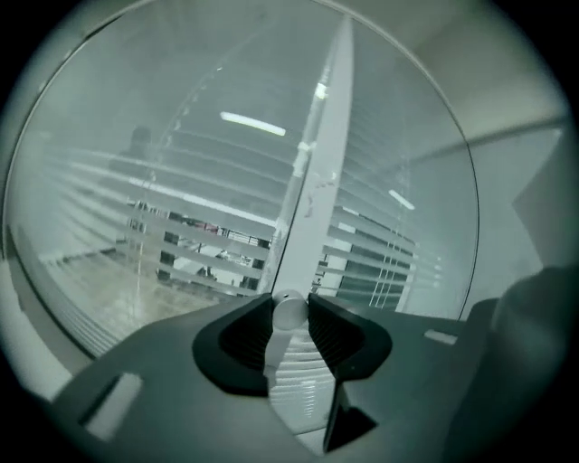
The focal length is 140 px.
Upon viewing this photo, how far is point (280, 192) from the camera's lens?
0.142 metres

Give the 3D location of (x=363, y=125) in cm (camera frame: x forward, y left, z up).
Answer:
(18.0, -12.3, 17.6)

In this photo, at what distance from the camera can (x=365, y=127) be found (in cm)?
18.1

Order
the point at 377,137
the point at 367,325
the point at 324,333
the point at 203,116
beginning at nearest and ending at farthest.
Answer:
the point at 367,325, the point at 324,333, the point at 203,116, the point at 377,137

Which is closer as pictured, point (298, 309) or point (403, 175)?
point (298, 309)

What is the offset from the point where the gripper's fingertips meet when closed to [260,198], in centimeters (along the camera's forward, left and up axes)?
(2.7, 3.9, 8.6)

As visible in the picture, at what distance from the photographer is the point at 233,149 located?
0.127m

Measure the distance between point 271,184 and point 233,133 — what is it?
7.4cm

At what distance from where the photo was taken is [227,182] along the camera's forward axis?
0.128m

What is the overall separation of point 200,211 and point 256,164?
0.248 ft

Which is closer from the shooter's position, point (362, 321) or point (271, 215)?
point (362, 321)

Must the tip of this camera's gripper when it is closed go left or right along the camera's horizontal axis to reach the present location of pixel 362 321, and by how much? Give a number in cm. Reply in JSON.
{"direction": "right", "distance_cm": 2.7}

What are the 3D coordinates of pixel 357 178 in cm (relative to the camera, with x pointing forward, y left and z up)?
(18.1, -9.9, 7.5)

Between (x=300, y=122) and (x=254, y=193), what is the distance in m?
0.109

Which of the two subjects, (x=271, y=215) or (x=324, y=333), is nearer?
(x=324, y=333)

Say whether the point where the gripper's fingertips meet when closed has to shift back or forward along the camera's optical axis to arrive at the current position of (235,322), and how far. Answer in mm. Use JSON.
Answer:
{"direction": "back", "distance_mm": 52}

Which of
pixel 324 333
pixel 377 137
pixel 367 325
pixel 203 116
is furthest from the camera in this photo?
pixel 377 137

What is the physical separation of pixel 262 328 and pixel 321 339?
0.042m

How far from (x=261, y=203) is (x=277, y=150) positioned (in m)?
0.063

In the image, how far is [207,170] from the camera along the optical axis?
0.398 ft

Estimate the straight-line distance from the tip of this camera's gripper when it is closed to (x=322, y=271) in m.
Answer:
0.073

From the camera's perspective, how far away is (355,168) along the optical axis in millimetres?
179

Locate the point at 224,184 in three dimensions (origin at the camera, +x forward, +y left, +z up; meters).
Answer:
(0.127, 0.066, 0.046)

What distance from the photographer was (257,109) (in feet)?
0.433

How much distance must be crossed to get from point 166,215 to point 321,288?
0.672 feet

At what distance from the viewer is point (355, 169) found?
0.587 feet

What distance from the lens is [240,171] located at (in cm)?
13.0
